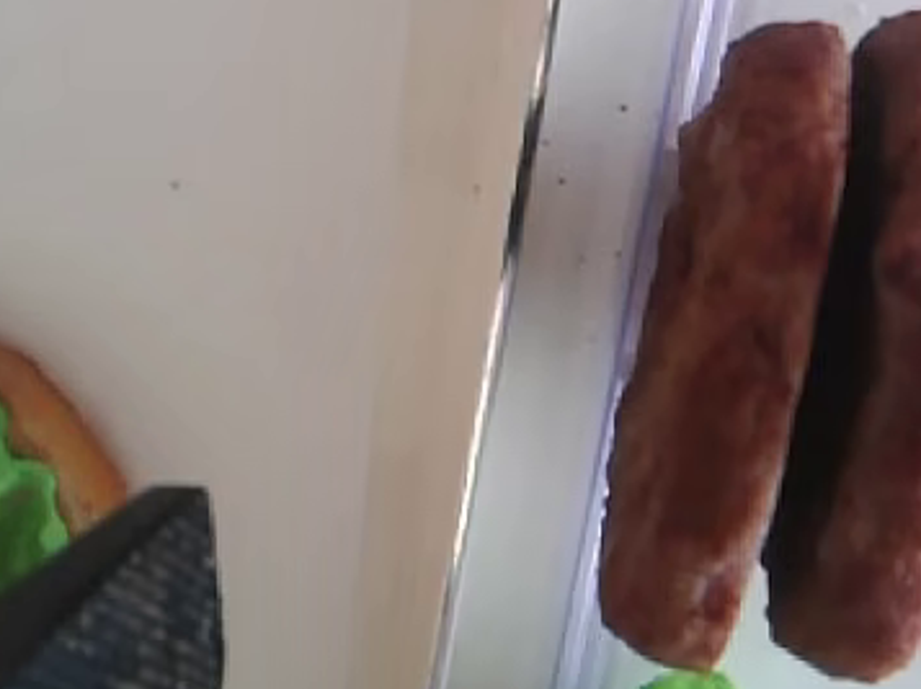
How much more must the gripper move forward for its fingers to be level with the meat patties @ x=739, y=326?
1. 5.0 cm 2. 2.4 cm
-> 2
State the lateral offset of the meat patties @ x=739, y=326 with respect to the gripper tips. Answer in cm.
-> right: 1.7 cm
